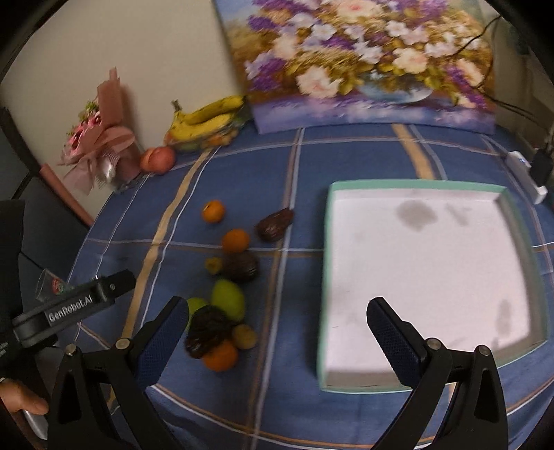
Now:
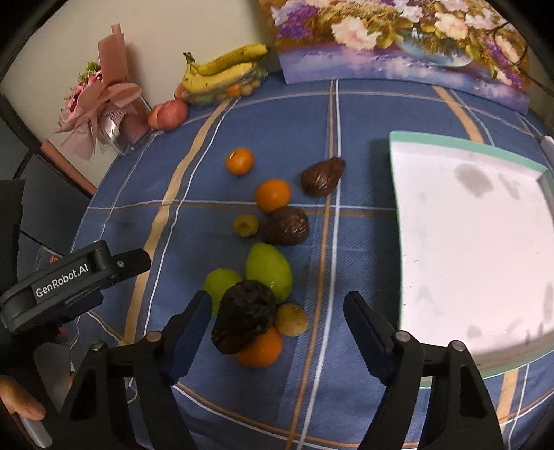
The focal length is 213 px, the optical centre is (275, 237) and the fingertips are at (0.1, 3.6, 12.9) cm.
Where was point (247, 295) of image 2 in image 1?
[206, 315]
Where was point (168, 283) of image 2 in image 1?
[156, 308]
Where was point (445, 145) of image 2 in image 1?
[387, 187]
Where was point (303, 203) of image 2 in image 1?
[260, 247]
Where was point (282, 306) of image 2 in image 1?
[237, 326]
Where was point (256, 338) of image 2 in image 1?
[214, 348]
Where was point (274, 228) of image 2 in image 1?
[233, 268]
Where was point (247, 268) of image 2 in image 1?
[212, 297]
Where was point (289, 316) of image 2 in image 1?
[241, 333]
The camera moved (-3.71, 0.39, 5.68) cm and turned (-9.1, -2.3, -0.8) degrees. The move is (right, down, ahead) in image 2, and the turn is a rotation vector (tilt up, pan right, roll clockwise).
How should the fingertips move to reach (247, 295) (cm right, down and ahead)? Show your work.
Match in image 1: (206, 315)
Lens distortion: too large to triangulate
Estimated depth ~ 12.7 cm
Right of the camera = (x - centre x) * depth / focal length = (247 - 275) * 12.7 / 213 = -1.7 cm
Down from the camera = (y - centre y) * depth / focal length = (295 - 237) * 12.7 / 213 = 3.5 cm
From the fingertips = (right, down, depth) - fingertips = (-1.7, 3.5, 12.7) - (0.1, 3.6, 12.9) = (-1.8, -0.1, -0.2) cm
Between the fingers? yes
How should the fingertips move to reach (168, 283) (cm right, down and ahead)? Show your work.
Match in image 1: (156, 308)
Lens distortion: too large to triangulate
Estimated depth ~ 22.0 cm
Right of the camera ~ -12.4 cm
Down from the camera ~ 5.3 cm
From the fingertips = (right, down, depth) - fingertips = (-12.4, 5.3, 22.0) - (0.1, 3.6, 12.9) = (-12.5, 1.7, 9.1) cm
Between the fingers? no
